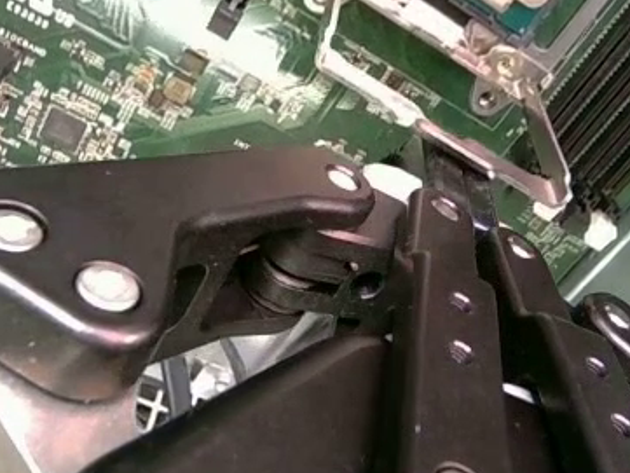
The point at 566,292 is how far from the point at 124,4? In inches, please. Number only.
Answer: 6.4
For this image, is the point at 283,39 less than 20 inches away from the camera? Answer yes or no.
Answer: yes
The point at 362,191 or the point at 346,79: which one is farther away from the camera?
Answer: point at 346,79
Check whether the distance from the camera to the point at 566,292 exceeds 20 inches. Answer yes or no.
Answer: no
Depth comparison between the point at 370,449 and the point at 124,4: which is farther?
Answer: point at 124,4
What's the range from the camera to the point at 95,215? In inches, please. Number only.
Answer: 3.2
